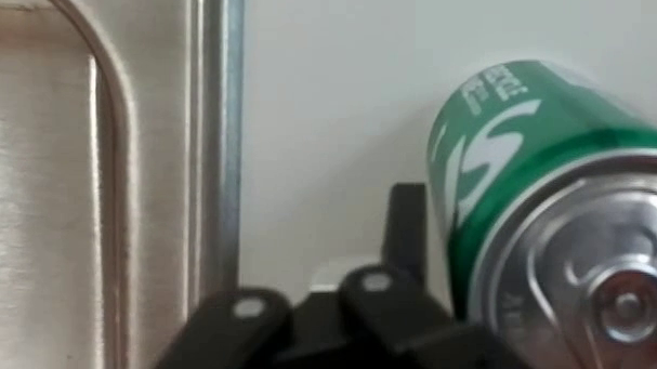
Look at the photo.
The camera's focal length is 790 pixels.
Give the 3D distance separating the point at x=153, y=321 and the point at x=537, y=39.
Around 0.143 metres
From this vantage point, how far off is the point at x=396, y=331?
Around 0.108 metres
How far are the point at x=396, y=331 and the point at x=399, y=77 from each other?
Around 0.139 metres
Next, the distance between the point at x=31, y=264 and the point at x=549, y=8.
Around 0.174 metres
